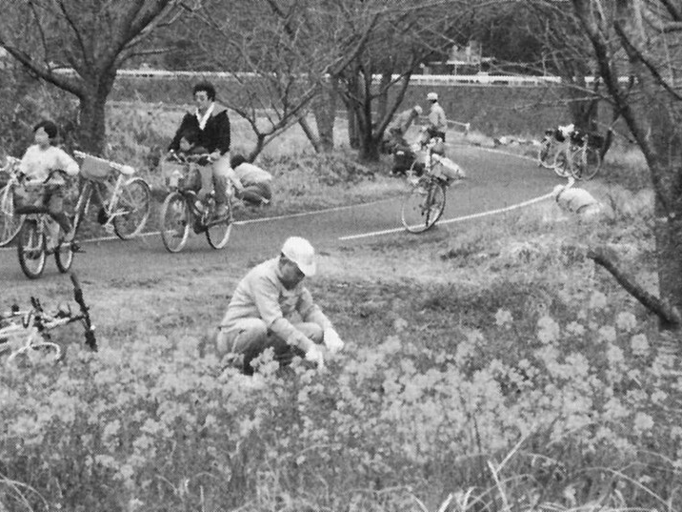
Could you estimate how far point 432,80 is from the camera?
5095cm

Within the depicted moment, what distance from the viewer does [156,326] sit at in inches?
504

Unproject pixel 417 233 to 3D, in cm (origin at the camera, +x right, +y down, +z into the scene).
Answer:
(106, -32, 2066)

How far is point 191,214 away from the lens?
16777mm

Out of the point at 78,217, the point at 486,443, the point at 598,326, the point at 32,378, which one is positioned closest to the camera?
the point at 486,443

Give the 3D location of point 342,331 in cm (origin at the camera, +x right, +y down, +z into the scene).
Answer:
(1, 63, 1255)

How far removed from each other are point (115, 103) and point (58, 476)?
26.0 m

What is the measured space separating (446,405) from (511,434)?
57cm

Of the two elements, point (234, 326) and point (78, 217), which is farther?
point (78, 217)

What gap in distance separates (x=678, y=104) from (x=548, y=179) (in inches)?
811

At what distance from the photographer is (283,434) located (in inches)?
284

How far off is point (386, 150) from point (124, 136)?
9264 millimetres

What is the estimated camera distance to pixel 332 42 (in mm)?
25125

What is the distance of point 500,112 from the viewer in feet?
157

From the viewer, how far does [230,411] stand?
23.9ft

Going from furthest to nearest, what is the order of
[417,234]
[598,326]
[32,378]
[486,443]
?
1. [417,234]
2. [598,326]
3. [32,378]
4. [486,443]

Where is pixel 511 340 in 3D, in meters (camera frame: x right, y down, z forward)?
(1.28, 0.63, 11.20)

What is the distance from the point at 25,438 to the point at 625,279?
17.8 feet

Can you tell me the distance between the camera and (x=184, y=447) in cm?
682

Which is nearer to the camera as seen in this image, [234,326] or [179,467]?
[179,467]

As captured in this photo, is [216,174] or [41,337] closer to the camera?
[41,337]

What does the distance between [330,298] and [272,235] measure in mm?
4953

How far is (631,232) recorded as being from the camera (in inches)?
733
